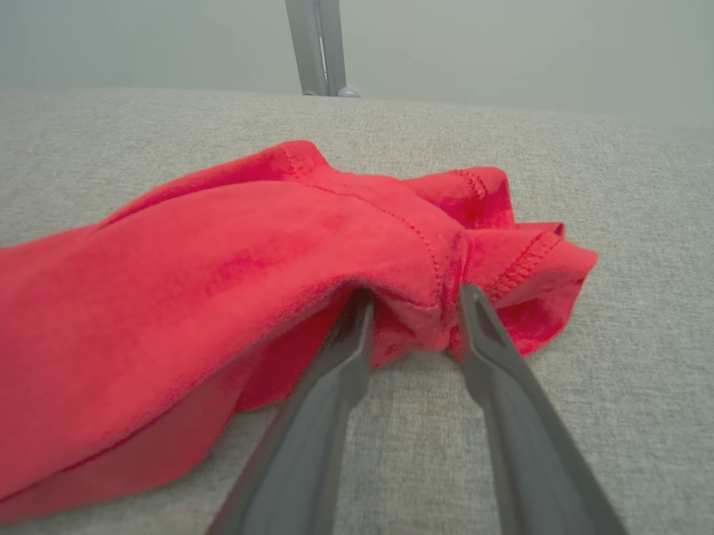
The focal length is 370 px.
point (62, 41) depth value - 0.617 meters
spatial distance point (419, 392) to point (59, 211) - 0.196 meters
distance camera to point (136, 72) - 0.632 meters
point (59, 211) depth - 0.196 meters
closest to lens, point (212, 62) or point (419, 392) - point (419, 392)
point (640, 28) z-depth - 0.427 meters
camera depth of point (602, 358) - 0.125 meters
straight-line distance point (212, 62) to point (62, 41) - 0.251 meters
